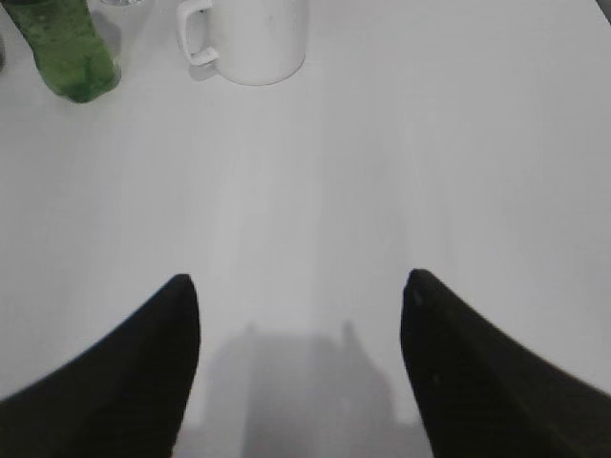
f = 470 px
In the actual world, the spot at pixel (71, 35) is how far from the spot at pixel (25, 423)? 38.1 centimetres
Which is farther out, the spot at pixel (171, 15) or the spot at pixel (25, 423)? The spot at pixel (171, 15)
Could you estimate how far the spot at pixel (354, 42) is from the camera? 45.5 centimetres
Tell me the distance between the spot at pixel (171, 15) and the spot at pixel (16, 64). 15.5 centimetres
